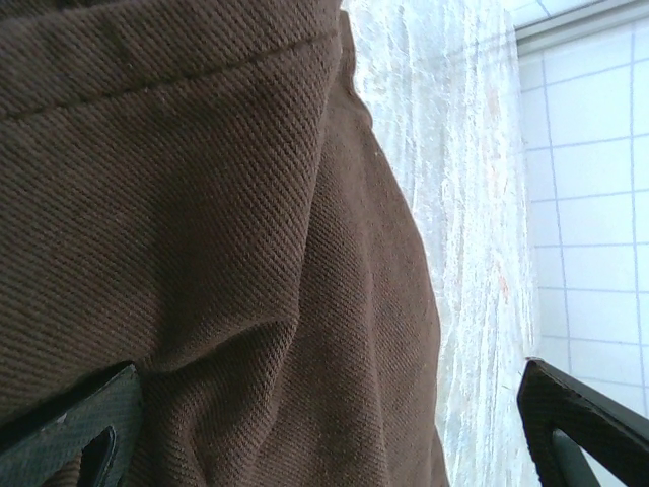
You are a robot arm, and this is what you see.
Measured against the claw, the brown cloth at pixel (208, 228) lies left.
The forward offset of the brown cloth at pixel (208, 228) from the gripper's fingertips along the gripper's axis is 0.6cm.
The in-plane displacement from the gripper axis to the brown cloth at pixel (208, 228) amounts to 2.6cm left and 3.8cm up.
